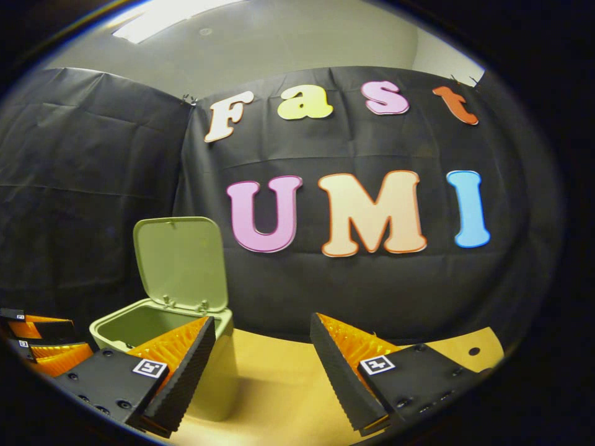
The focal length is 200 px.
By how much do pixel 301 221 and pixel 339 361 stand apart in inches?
23.80

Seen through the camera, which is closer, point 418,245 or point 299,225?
point 418,245

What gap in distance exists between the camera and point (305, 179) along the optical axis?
69.7 centimetres

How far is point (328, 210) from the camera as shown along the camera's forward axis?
65.5 centimetres

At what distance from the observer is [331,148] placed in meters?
0.687

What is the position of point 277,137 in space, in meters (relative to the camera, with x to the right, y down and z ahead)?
(-0.063, -0.399, 0.767)

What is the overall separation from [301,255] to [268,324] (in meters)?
0.329

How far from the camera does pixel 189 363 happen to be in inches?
2.60

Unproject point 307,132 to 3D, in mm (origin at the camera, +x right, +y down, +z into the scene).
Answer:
(53, -397, 727)

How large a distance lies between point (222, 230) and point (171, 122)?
0.834 meters

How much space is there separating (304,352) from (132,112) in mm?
1426

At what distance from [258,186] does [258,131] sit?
30.9 cm

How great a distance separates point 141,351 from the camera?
2.41 inches

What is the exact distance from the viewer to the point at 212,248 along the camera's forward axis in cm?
27.9

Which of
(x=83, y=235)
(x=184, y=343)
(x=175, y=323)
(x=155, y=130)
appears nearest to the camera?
(x=184, y=343)

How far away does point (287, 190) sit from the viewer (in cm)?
70.5

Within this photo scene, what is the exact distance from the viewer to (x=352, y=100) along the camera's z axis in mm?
692

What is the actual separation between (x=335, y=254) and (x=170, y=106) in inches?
50.41

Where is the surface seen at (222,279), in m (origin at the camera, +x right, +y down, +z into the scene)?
(-0.111, 0.096, 0.283)

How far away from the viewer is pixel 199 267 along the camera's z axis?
11.07 inches

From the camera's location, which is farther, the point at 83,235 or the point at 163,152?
the point at 163,152

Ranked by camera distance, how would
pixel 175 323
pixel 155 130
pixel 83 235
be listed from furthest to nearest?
pixel 155 130 > pixel 83 235 > pixel 175 323

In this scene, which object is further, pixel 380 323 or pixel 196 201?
pixel 196 201
